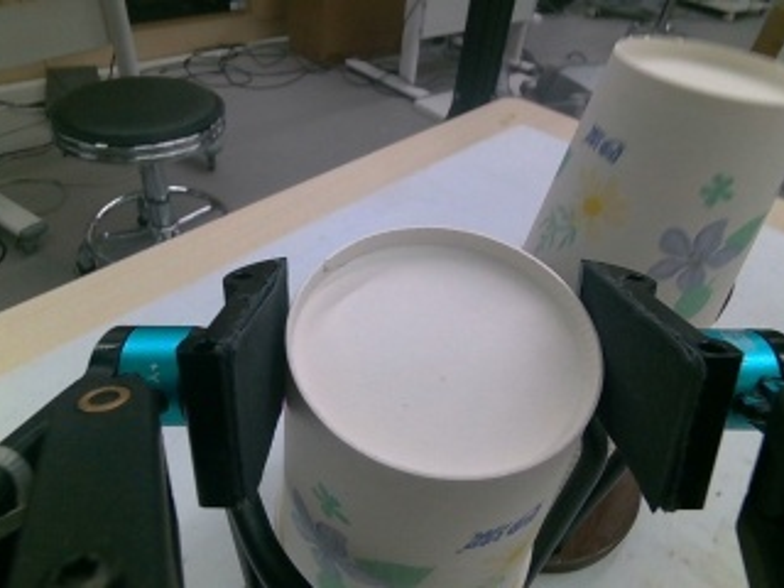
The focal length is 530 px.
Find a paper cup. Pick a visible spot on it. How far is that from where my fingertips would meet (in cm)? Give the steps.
Where the fingertips would meet: pixel (430, 329), depth ≈ 11.4 cm
Paper cup: pixel (699, 116), depth ≈ 12.8 cm
Forward = object depth - fingertip depth = 12.8 - 11.4 = 1.4 cm
Right of the fingertips ≈ 6.6 cm
Down from the fingertips ≈ -5.0 cm
Straight-line distance = √(forward² + right² + down²) = √(1.4² + 6.6² + (-5.0)²) = 8.4 cm
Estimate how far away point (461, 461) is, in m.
0.07
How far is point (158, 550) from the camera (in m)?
0.05
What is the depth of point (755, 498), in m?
0.07
